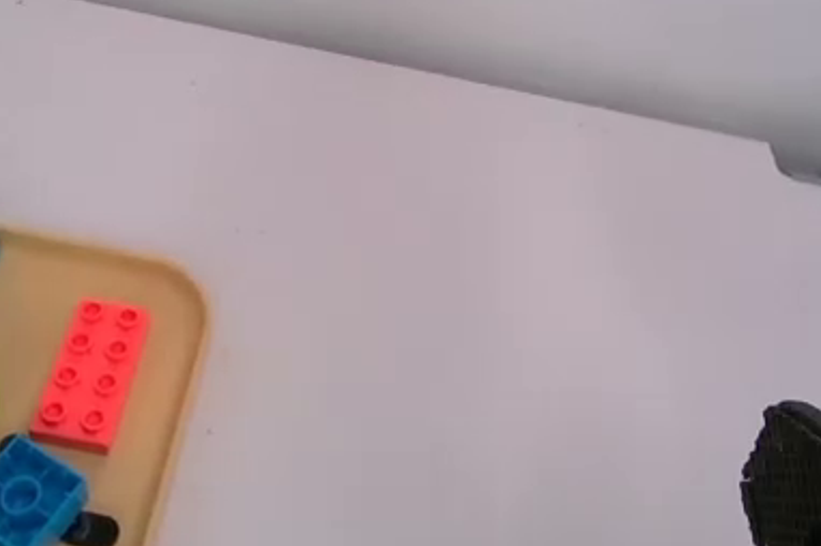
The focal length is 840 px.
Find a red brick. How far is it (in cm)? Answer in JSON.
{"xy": [95, 375], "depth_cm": 34.4}
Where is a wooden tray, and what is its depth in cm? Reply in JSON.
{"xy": [173, 368], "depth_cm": 36.3}
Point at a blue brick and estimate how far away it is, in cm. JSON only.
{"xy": [22, 497], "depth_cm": 29.3}
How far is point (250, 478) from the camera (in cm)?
33.8
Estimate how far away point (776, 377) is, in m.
0.416
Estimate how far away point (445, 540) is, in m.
0.333
